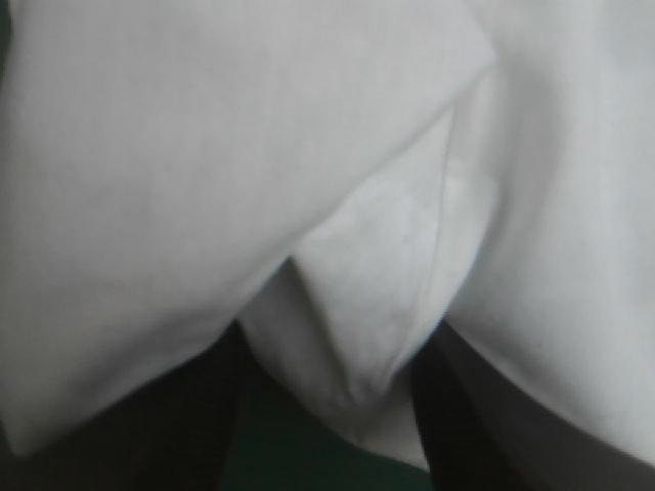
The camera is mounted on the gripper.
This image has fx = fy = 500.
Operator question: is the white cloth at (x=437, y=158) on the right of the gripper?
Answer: yes
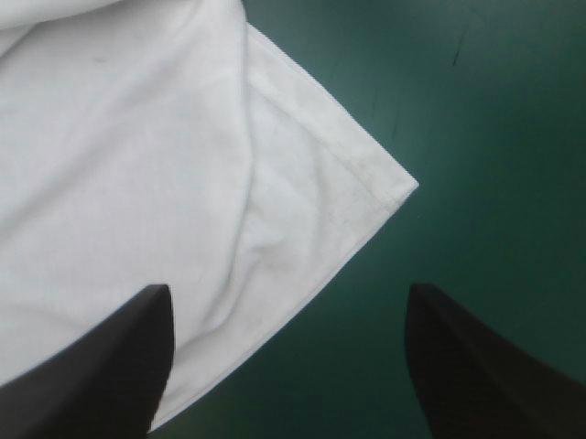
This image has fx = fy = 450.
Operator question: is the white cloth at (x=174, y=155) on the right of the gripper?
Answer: no
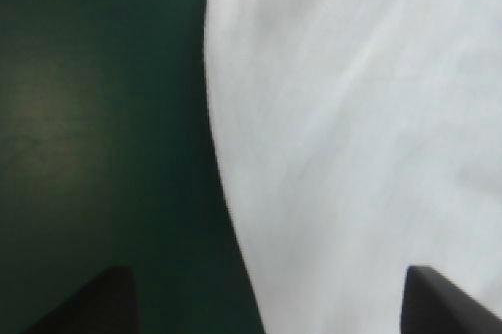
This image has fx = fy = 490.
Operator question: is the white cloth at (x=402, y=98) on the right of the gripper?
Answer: yes
